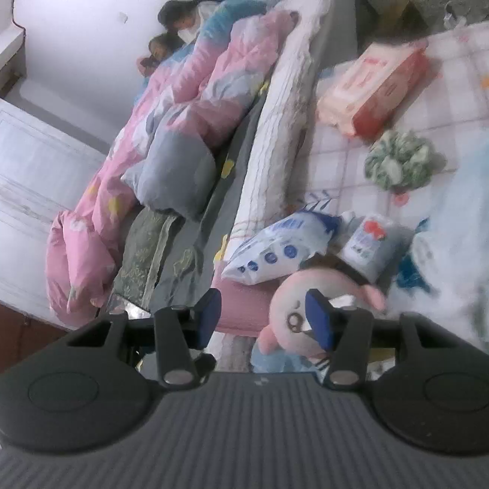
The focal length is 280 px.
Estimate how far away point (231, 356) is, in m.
0.356
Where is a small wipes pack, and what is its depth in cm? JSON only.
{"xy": [275, 253], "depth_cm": 30.7}
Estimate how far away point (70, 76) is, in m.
2.627
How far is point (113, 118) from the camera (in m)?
3.401
